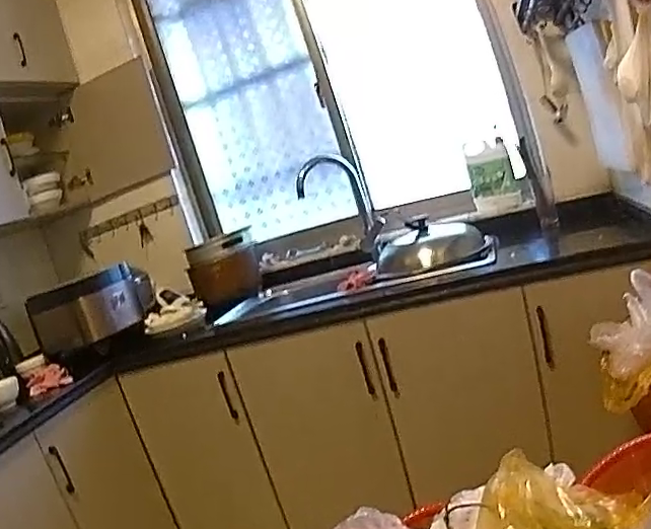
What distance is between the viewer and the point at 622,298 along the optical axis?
125.3 centimetres

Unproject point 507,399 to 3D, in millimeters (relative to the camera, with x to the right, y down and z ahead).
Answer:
(422, 299, 1369)

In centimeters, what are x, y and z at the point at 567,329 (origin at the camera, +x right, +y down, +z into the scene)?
(53.4, 12.7, 130.0)

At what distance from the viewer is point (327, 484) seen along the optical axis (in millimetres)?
1540

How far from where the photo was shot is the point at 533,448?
1.371 meters

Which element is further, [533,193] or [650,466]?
[533,193]

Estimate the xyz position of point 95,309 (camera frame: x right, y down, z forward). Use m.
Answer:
(-0.624, 0.109, 1.620)

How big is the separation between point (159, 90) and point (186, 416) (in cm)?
115.2

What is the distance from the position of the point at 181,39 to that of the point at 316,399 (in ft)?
4.662

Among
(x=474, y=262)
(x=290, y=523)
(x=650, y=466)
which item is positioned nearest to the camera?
(x=650, y=466)

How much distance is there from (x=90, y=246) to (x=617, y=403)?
6.019ft

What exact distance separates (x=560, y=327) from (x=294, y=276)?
939mm

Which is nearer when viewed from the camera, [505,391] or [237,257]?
[505,391]

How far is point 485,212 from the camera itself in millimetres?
1857

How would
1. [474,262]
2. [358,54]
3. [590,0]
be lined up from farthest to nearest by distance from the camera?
[358,54]
[474,262]
[590,0]

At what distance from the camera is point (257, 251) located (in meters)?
2.150

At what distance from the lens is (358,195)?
197.0 cm

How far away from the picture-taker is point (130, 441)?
5.316 ft

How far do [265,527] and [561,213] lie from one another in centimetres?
124.3

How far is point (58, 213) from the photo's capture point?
6.985ft

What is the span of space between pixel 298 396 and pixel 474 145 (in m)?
0.944

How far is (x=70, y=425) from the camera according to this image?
141.7 centimetres

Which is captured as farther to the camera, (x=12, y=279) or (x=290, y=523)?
(x=12, y=279)
